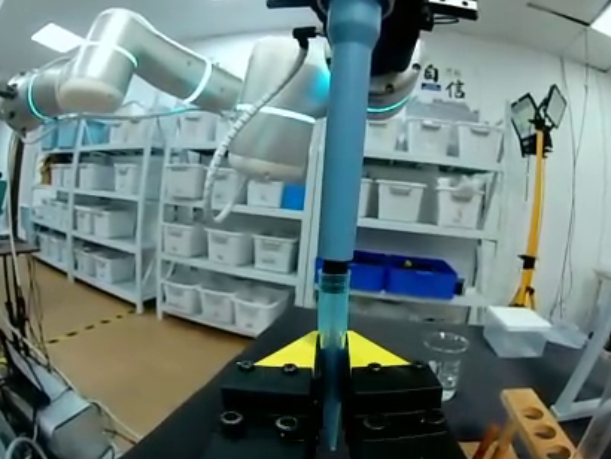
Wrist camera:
nearest pick (point (169, 200), point (492, 280)) = point (492, 280)
distance from camera to point (194, 328) (m) = 2.19
lens-to-point (389, 210) distance (m) = 1.82
point (593, 142) z distance from camera (m) = 1.78
point (592, 152) distance to camera (m) = 1.79
depth of point (276, 270) (m) = 2.06
